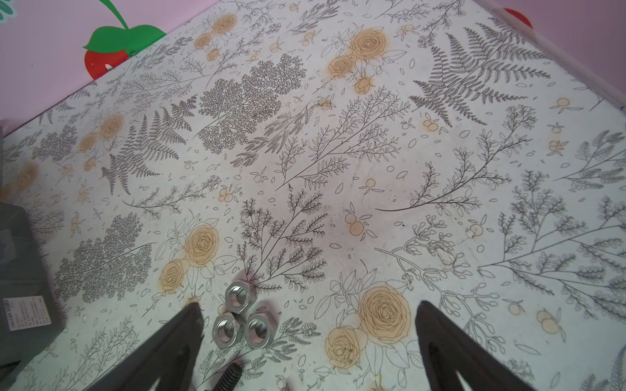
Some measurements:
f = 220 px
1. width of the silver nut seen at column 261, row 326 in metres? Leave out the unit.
0.027
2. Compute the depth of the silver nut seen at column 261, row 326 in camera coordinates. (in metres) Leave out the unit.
0.188
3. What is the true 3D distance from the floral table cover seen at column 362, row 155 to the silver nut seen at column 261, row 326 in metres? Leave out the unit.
0.173
